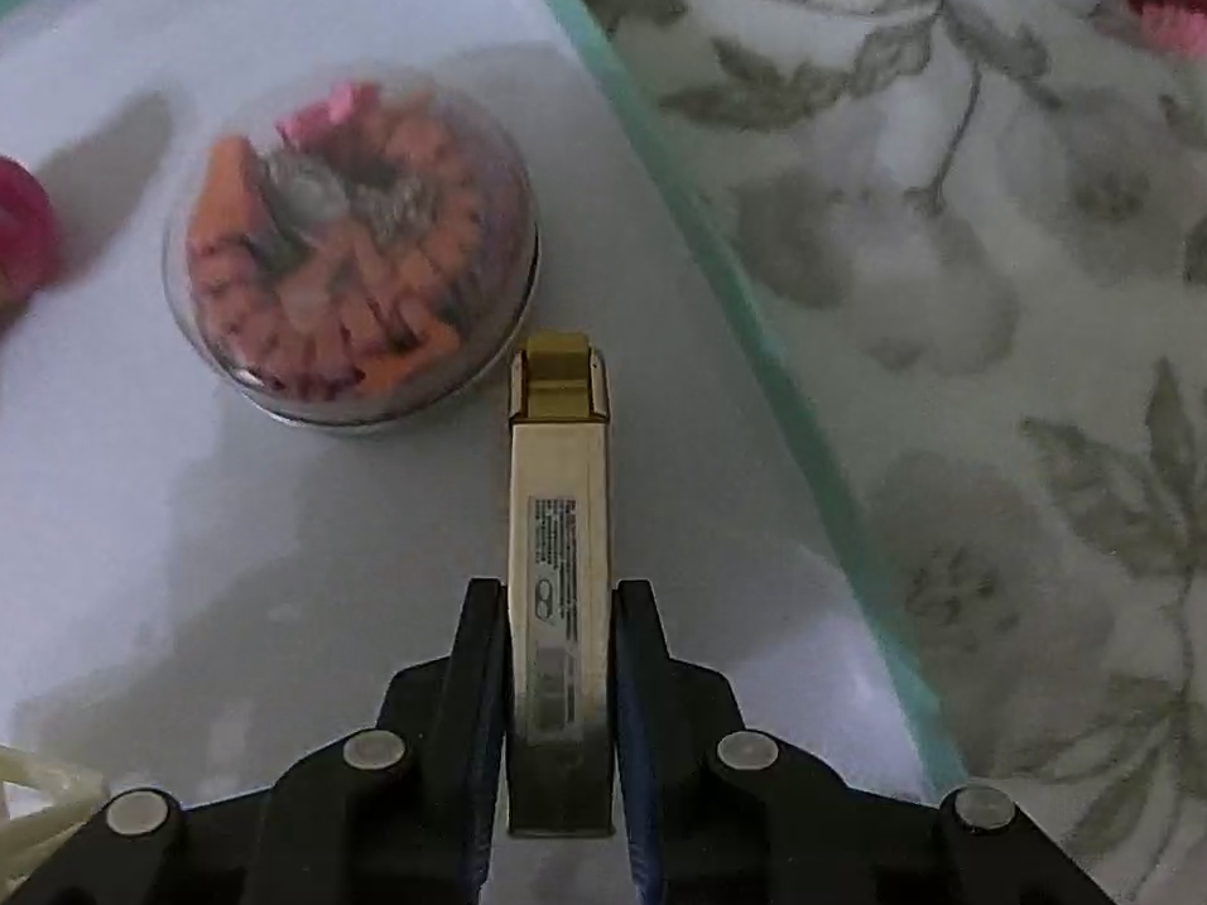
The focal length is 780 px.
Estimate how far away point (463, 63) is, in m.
0.171
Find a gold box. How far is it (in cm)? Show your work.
Position in the image: (558, 583)
Opposite edges: (505, 585), (612, 585)
Size in the image = 612 − 505 = 107 px
Actual size ≈ 1.6 cm
Depth = focal length × actual size ÷ size in the image = 780 × 1.6 ÷ 107 = 11.7 cm
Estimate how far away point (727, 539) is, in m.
0.141
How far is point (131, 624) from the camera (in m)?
0.143
